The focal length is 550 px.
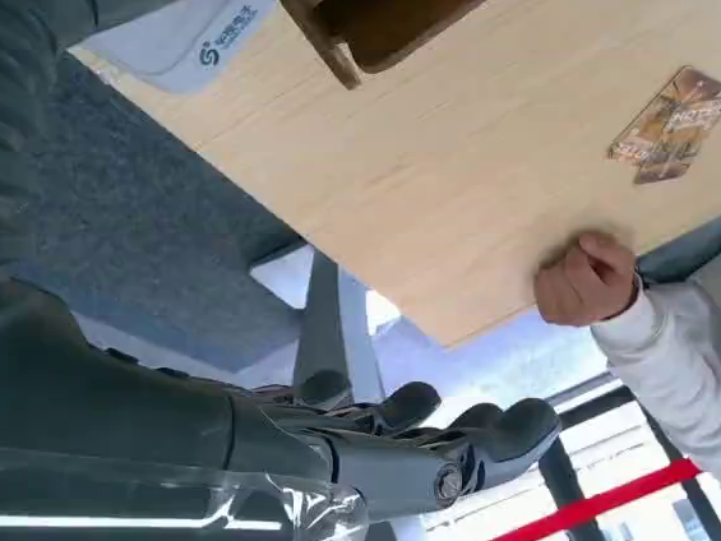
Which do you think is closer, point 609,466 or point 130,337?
point 130,337

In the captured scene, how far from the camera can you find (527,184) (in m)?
0.436

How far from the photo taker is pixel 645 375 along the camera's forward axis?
0.616 m

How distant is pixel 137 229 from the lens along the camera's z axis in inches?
56.60

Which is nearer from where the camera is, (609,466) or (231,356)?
(231,356)

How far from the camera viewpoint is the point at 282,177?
14.73 inches

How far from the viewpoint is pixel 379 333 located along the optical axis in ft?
7.128

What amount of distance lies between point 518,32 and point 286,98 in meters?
0.142

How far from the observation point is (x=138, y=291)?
1638mm

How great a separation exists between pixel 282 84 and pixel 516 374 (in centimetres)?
281.1

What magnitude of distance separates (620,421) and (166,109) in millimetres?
3675

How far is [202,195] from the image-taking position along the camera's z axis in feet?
4.574

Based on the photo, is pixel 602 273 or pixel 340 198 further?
pixel 602 273

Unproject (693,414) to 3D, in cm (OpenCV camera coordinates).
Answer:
(40.8, 17.6, 63.8)

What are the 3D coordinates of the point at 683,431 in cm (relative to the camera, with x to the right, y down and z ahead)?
(40.8, 20.4, 65.9)

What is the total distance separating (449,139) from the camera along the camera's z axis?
379 mm

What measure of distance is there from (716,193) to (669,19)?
0.822 feet
